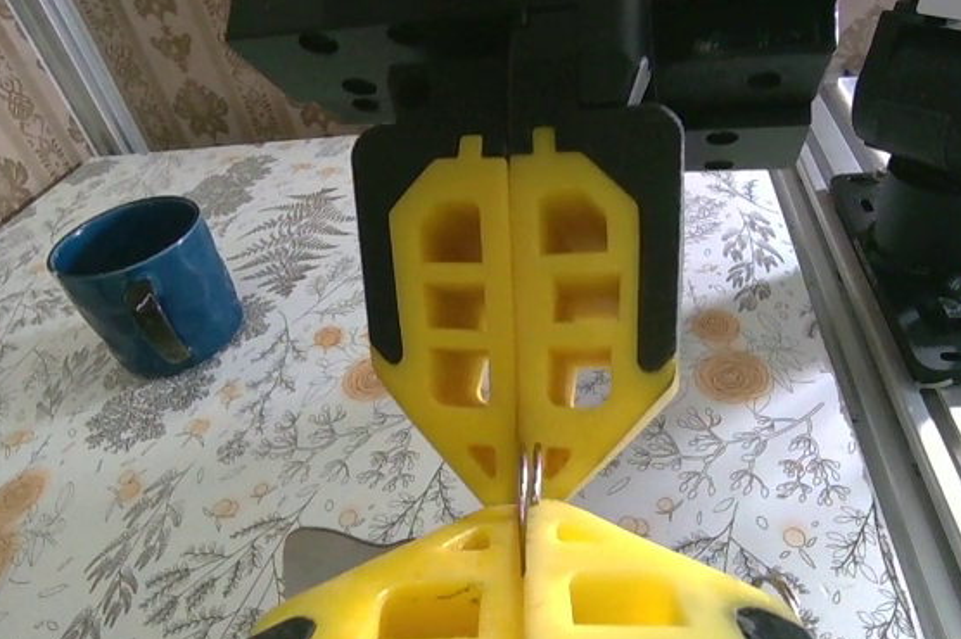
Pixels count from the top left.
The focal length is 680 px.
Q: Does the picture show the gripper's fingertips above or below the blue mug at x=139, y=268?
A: below
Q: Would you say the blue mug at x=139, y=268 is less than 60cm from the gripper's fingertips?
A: yes
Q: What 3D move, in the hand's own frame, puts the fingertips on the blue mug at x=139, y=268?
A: 21.0cm left, 7.9cm down, 26.9cm forward
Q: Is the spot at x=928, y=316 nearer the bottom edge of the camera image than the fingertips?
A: no
